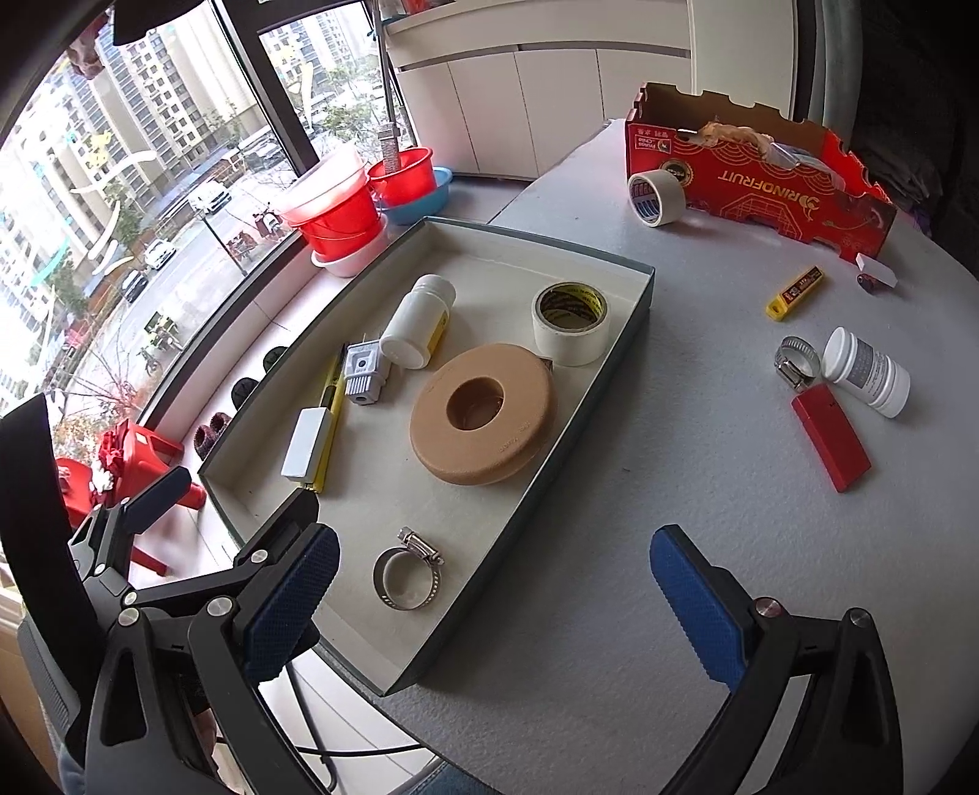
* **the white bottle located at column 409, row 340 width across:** 33 millimeters
